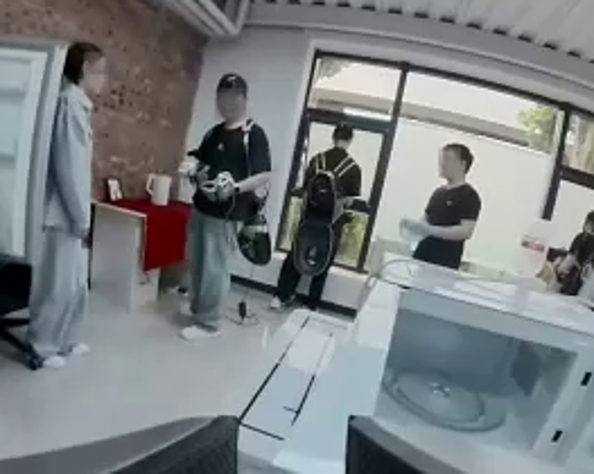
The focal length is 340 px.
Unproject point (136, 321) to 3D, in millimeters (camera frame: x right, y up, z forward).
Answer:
(-1168, -607, 2305)

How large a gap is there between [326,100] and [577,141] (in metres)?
2.659

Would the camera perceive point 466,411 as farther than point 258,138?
No

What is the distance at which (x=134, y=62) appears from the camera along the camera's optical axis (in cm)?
257.1

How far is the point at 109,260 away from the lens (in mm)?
2471

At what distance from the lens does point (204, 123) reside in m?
3.556

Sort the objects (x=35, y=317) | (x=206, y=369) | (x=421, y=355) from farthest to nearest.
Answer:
1. (x=206, y=369)
2. (x=35, y=317)
3. (x=421, y=355)

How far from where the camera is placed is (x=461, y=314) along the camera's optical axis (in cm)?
45.5

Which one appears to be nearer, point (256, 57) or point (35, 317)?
point (35, 317)

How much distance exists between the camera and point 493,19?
243.0 cm

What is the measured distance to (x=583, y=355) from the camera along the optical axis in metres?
0.398

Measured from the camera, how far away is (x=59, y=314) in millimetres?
1493

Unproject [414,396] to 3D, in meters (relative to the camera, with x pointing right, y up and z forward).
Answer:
(0.209, -0.282, 0.551)

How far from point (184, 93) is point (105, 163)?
122.0cm

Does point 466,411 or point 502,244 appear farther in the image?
point 502,244

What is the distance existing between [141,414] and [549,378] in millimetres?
1667

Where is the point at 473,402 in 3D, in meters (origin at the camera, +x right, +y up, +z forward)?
(0.330, -0.308, 0.553)

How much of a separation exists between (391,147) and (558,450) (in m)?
3.241

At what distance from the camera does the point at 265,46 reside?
333.7cm

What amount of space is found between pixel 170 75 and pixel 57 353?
8.686 feet

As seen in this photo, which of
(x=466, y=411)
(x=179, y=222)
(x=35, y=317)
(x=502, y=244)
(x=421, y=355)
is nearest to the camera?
(x=466, y=411)

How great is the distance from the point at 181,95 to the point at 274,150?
3.678 feet

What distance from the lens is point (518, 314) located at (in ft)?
1.421
